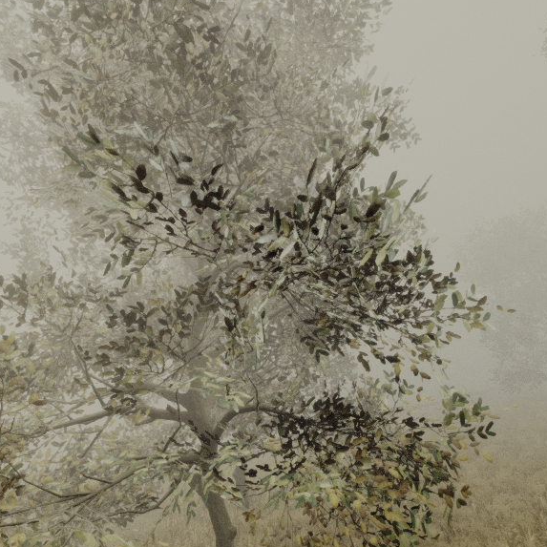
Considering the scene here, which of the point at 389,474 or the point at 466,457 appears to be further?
the point at 389,474

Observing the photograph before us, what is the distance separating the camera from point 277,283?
7.49 ft

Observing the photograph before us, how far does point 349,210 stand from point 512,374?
33.6 metres

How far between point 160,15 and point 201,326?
5.95 m

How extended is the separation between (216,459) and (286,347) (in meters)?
3.89

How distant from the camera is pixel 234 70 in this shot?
3.87 metres

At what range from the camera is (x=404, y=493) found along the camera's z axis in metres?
3.82

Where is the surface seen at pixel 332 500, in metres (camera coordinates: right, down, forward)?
(0.66, 2.51, 3.32)

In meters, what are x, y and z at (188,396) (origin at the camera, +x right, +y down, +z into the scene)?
(-2.03, 2.96, 7.37)

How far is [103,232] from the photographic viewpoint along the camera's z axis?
5221 mm

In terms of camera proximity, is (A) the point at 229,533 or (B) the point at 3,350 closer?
(B) the point at 3,350

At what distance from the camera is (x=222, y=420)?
6.38 metres

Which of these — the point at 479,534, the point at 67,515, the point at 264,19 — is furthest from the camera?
the point at 479,534

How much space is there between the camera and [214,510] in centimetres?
650

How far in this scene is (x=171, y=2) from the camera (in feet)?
10.7

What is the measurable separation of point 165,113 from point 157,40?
3.76 ft

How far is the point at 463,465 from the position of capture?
11.9 meters

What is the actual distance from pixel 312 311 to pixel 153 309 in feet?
7.63

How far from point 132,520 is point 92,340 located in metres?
4.66

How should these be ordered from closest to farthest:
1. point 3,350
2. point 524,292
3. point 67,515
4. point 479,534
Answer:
point 3,350, point 67,515, point 479,534, point 524,292

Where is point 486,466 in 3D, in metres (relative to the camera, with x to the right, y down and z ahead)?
(7.97, 7.21, 11.03)

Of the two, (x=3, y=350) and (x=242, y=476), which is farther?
(x=242, y=476)

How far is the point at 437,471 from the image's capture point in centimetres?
412
